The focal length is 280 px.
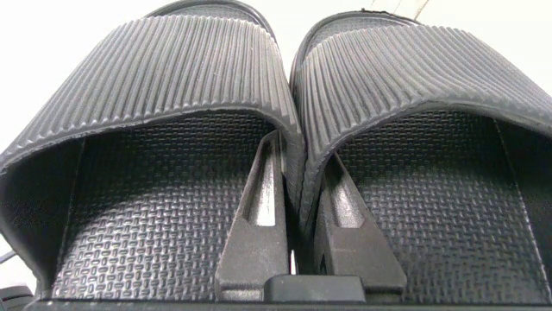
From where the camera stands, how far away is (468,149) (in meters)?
0.131

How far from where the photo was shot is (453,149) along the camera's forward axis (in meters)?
0.134

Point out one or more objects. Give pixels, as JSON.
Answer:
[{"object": "black slippers", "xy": [285, 155]}]

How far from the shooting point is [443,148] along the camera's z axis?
0.135m
